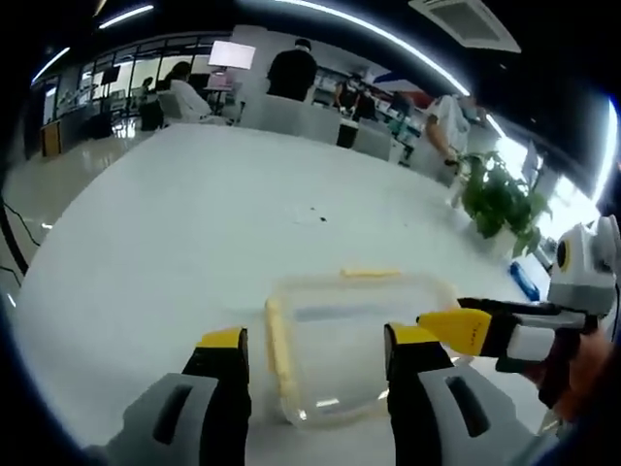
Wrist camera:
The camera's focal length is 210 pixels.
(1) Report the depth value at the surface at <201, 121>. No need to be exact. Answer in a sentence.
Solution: The z-distance from the camera to the surface at <201, 121> is 1399mm.
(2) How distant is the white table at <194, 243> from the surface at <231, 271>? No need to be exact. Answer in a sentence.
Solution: The real-world distance between the surface at <231, 271> and the white table at <194, 243> is approximately 65mm.
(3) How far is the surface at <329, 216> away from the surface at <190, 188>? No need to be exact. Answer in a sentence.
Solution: In the real scene, the surface at <329, 216> and the surface at <190, 188> are separated by 252mm, point to point.
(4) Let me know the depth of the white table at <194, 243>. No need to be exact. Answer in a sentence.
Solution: The white table at <194, 243> lies at roughly 221mm from the camera.
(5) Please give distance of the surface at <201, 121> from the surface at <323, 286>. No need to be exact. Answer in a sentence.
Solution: From the surface at <201, 121> to the surface at <323, 286> it is 1859mm.
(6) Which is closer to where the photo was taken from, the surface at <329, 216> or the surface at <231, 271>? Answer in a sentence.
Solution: Of the surface at <329, 216> and the surface at <231, 271>, nearest the camera position is the surface at <231, 271>.
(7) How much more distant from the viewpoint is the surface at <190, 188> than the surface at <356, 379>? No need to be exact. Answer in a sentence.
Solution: The camera's distance to the surface at <190, 188> is greater than its distance to the surface at <356, 379> by 150mm.
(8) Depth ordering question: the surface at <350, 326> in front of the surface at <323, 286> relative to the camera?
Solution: Yes.
